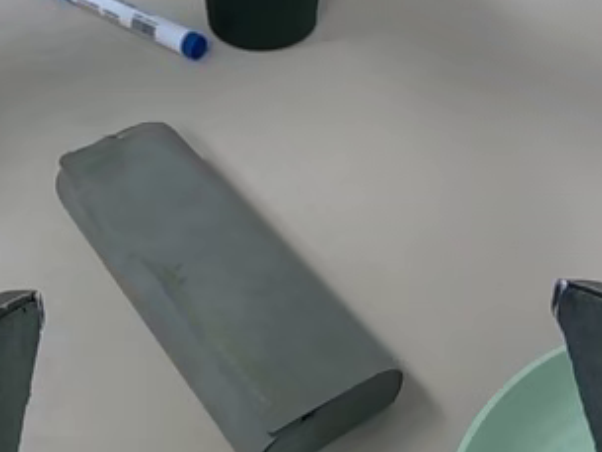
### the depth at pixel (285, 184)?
~0.339 m

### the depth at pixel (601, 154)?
~0.357 m

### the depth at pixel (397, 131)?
~0.364 m

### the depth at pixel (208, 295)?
~0.272 m

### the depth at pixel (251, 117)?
~0.370 m

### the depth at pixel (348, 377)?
~0.246 m

